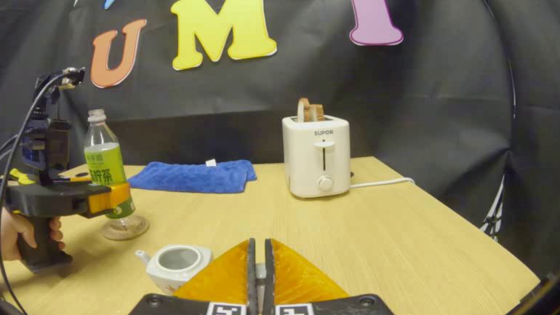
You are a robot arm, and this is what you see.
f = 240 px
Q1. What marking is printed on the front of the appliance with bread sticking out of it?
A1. It has the brand name SUPOR printed in dark letters.

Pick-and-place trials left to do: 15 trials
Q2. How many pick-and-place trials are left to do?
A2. 15 trials

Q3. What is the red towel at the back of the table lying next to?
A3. The towel is blue, not red, and it lies between the bottle and the toaster.

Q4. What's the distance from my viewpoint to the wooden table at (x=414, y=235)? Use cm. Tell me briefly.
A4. Approximately 28.5 centimetres.

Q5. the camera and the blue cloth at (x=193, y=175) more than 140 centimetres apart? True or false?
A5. false

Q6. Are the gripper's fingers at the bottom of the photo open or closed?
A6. The gripper's fingers look closed, or very nearly so.

